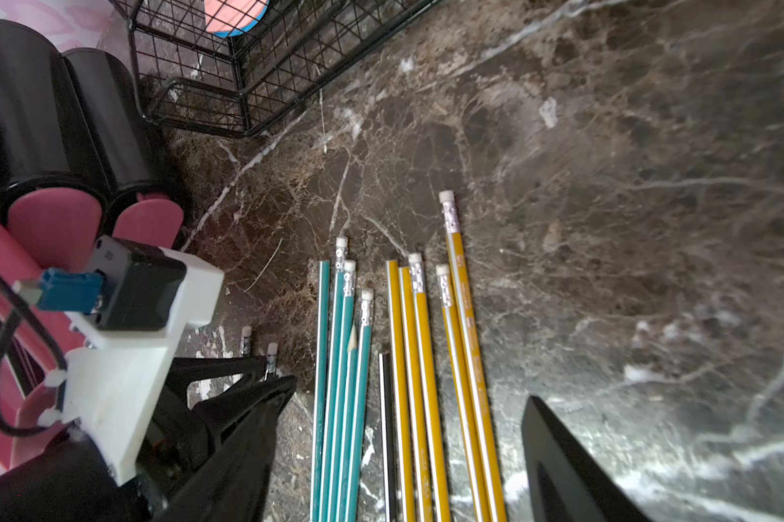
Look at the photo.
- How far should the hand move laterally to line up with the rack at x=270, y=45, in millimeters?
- left 86 mm
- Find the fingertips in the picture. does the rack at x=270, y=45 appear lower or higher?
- higher
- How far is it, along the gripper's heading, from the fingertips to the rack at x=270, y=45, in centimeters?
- 20.8 cm
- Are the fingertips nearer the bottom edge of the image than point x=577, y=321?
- yes
